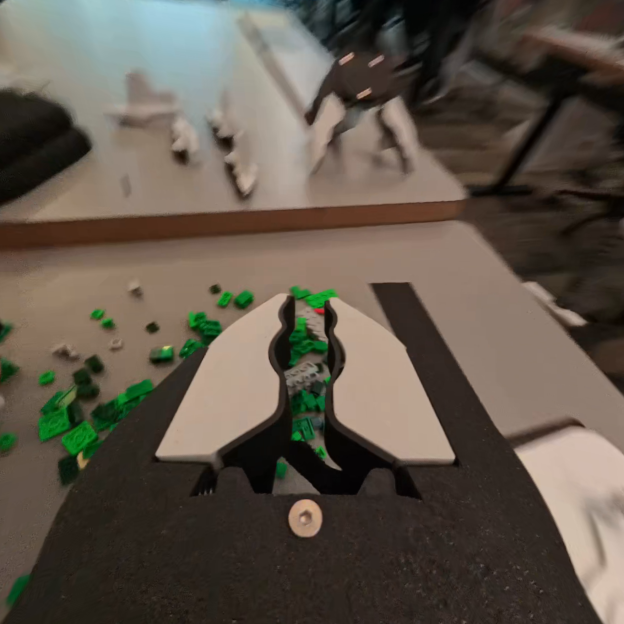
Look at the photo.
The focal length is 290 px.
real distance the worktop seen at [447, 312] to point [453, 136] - 275.0 cm
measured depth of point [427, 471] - 6.0 cm
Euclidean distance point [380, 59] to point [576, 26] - 462.6 cm
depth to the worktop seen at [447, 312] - 30.3 cm
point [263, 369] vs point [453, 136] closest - point [263, 369]
